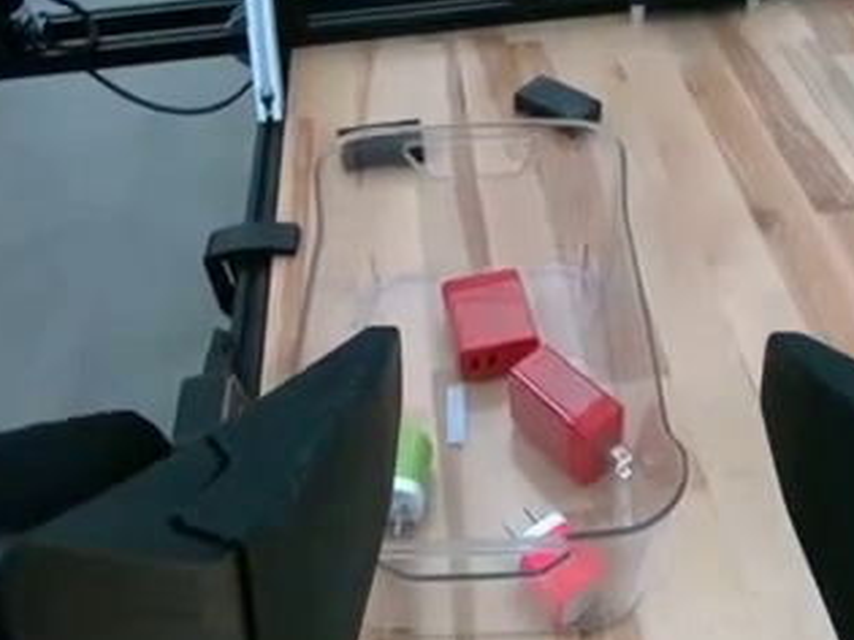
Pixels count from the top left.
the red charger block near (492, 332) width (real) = 46 millimeters
